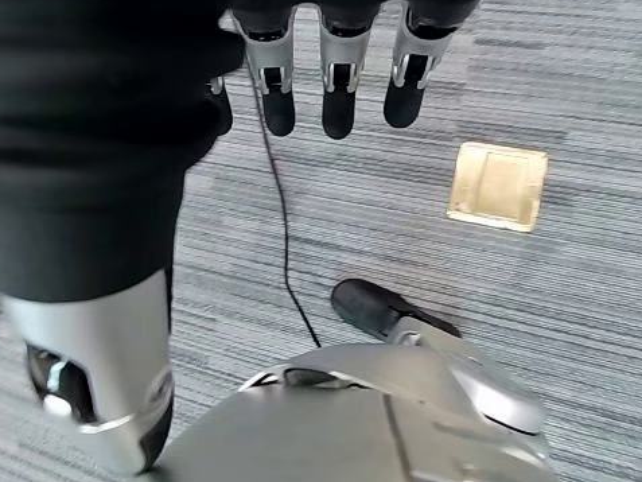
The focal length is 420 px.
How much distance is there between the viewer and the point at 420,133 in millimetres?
602

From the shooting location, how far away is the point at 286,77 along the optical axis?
15.2cm

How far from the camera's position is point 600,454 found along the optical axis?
1.821 feet

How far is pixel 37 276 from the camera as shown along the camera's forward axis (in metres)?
0.05

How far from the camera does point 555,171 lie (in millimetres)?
576

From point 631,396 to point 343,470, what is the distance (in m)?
0.64

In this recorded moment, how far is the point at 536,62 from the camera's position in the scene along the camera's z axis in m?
0.58

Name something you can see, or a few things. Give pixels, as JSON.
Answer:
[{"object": "brass floor plate", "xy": [498, 183]}]

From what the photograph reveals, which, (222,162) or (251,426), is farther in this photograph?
(222,162)

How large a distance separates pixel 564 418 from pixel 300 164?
48.3 centimetres

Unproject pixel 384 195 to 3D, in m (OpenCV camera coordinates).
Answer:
(0.089, -0.065, 0.602)

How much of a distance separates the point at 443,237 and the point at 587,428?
0.30 metres

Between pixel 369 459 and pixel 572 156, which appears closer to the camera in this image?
pixel 369 459

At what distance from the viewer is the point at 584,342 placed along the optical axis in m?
0.56

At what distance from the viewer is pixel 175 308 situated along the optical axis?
2.134 feet

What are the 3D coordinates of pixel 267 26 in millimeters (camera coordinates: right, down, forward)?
(-14, -57, 111)

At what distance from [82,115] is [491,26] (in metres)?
0.68
